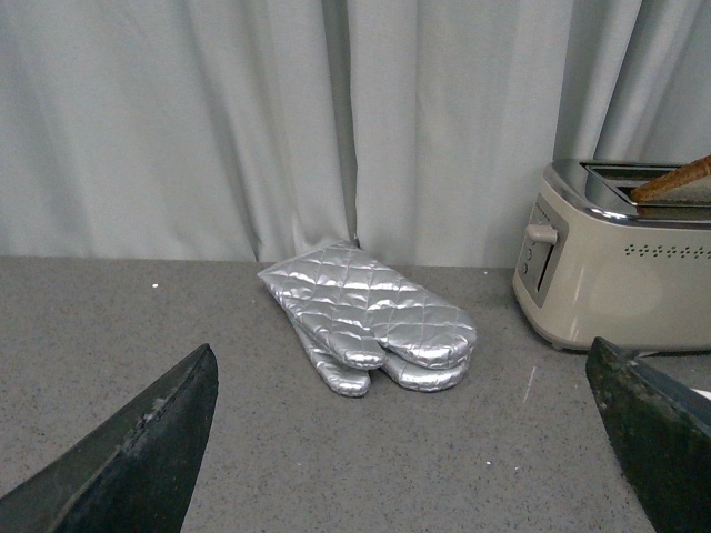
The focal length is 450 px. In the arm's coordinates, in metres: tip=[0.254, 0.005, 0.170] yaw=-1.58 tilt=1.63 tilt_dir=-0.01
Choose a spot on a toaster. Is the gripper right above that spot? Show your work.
Toaster: at (616, 269)
Where the gripper would land: below the image
Offset right in the image ≈ 0.258 m
Offset up in the image ≈ 0.318 m
Image right, in the arm's axes = (cos(yaw), sin(yaw)) = (cos(-1.58), sin(-1.58)) = (-0.009, -1.000)
Image up, in the arm's axes = (-sin(yaw), cos(yaw)) = (1.000, -0.009)
Move = offset right × image right + offset up × image up = 0.258 × (-0.009, -1.000) + 0.318 × (1.000, -0.009) = (0.316, -0.261) m
New position = tip + move = (0.254, 0.005) + (0.316, -0.261) = (0.570, -0.256) m
Length of the move = √(0.316² + (-0.261)²) = 0.410 m
Lined up (within 0.02 m)? 0.410 ≥ 0.02, so no
